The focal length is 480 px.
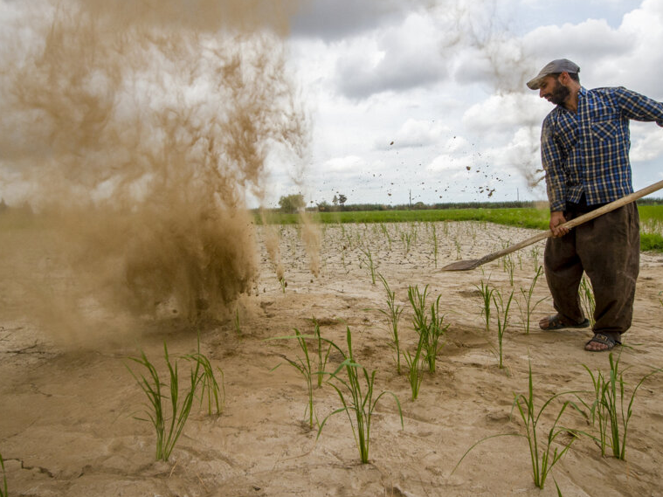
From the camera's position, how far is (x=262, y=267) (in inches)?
306

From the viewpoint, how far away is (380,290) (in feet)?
18.8

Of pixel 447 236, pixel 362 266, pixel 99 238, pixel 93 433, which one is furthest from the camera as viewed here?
pixel 447 236

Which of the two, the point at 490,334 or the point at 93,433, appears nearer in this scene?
the point at 93,433

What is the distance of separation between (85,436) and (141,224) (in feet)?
5.64

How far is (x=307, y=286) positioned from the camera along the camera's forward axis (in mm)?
6077

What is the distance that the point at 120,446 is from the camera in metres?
2.14

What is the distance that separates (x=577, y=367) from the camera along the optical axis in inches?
125

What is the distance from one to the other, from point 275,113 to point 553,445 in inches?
113

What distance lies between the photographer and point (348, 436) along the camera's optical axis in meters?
2.27

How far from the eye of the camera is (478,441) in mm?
2173

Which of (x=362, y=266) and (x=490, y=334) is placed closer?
(x=490, y=334)

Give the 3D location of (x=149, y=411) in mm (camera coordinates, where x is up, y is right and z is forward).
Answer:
(-808, -914, 2380)

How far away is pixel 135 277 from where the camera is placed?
146 inches

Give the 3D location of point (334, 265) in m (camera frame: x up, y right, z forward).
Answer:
(-0.26, 0.02, 7.69)

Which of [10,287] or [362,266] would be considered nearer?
[10,287]

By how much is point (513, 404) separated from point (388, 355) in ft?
3.29

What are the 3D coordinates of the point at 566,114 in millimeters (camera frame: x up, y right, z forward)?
(995, 1708, 3666)

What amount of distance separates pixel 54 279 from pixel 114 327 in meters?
2.00

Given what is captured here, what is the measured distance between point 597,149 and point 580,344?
140 cm

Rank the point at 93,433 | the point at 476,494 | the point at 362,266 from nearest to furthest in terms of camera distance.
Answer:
the point at 476,494 < the point at 93,433 < the point at 362,266

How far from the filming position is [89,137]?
332cm

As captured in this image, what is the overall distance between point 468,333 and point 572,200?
126cm
